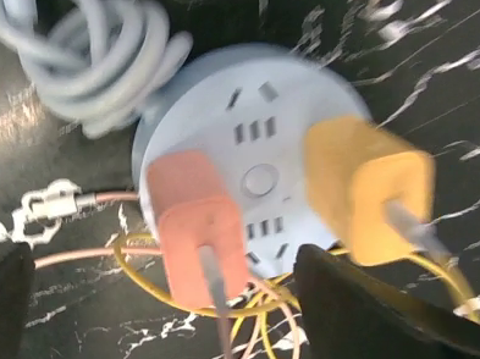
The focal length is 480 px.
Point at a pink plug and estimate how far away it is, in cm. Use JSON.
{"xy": [196, 211], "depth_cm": 15.2}
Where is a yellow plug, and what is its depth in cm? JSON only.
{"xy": [362, 166], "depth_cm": 15.4}
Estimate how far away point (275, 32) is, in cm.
20.3
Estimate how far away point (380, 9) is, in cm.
20.3
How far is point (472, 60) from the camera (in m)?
0.216
